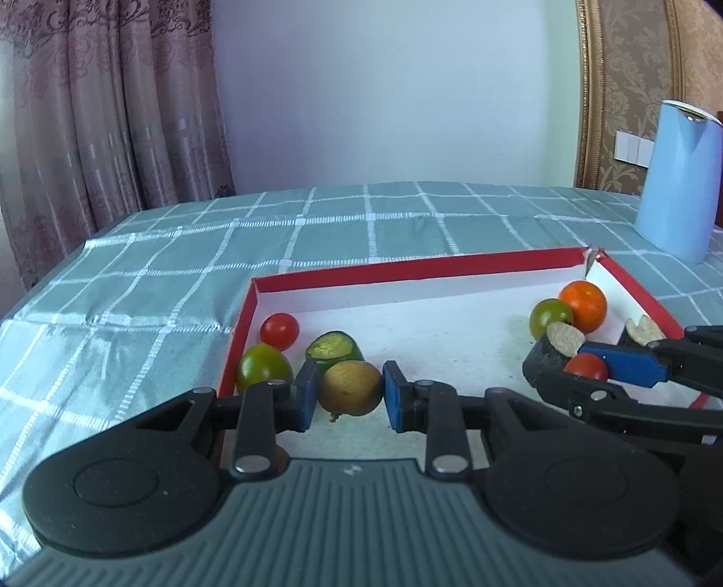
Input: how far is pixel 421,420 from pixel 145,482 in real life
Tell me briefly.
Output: 8.0 centimeters or so.
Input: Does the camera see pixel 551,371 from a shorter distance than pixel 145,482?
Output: no
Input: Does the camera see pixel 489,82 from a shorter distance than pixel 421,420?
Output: no
